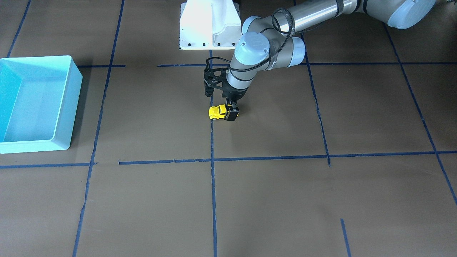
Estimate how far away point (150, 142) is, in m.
0.849
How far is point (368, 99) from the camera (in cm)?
96.6
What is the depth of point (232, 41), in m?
1.029
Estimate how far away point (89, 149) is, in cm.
83.2
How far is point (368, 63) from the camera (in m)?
1.033
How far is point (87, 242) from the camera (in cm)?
71.9
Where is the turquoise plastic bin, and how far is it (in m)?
(40, 96), 0.896 m
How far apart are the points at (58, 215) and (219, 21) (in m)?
0.882
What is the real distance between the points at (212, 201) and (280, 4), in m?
0.939
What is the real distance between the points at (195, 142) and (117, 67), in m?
0.446
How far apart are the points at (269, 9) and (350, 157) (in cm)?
74.5
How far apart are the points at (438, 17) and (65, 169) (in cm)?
171.7
